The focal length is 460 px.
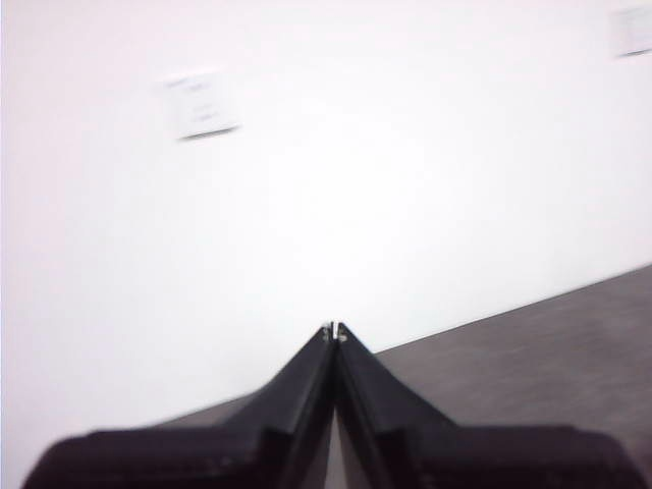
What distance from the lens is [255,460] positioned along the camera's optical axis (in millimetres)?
53

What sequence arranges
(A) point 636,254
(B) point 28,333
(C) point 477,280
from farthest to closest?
(A) point 636,254 > (C) point 477,280 > (B) point 28,333

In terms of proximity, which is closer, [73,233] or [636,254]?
[73,233]

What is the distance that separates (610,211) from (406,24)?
58.2cm

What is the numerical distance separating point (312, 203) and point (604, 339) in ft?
1.861

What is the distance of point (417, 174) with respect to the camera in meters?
0.839

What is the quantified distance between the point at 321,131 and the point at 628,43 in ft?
2.084

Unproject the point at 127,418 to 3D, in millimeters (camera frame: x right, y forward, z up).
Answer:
(-352, 798, -297)

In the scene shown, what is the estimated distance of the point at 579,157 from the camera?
924mm

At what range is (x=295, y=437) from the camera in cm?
7.7

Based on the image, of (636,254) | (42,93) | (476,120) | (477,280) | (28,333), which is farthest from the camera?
(636,254)

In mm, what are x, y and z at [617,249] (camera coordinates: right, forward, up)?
(616, 1008, -9)

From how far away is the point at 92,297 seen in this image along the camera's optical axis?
29.08 inches

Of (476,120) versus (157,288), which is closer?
(157,288)

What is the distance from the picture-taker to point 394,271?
2.857 feet

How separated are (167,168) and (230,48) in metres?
0.211

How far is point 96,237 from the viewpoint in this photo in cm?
72.5

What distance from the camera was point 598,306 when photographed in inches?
36.30

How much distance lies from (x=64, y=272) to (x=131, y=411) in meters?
0.264

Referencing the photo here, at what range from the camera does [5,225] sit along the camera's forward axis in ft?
2.255

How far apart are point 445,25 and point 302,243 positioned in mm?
450

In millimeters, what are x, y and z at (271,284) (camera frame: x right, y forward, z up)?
(-109, 812, -70)

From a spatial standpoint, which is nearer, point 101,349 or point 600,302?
point 101,349
